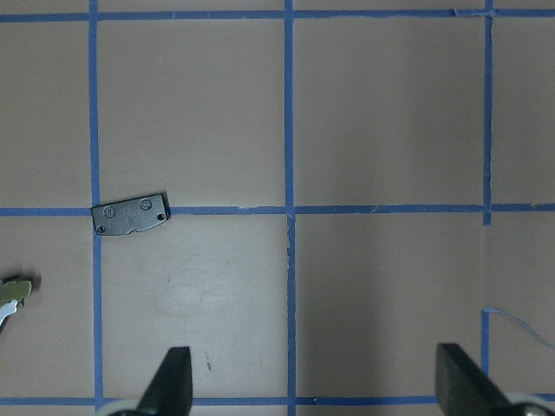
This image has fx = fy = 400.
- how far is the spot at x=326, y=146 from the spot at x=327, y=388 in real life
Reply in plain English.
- My estimate is 302 mm.
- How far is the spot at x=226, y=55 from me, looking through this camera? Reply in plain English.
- The depth is 492 mm.
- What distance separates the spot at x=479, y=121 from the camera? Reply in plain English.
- Roughly 493 mm from the viewpoint.
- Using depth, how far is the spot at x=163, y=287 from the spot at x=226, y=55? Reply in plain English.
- My estimate is 297 mm.
